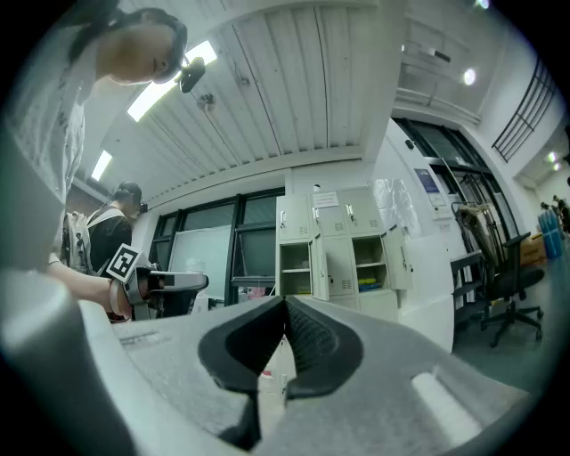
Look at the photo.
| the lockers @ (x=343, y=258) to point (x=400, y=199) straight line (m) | 0.854 |
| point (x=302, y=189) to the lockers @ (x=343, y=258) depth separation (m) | 0.868 |
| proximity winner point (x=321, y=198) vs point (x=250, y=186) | point (x=321, y=198) |
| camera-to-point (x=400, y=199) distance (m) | 1.066 |
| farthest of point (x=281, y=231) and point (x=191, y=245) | point (x=191, y=245) |
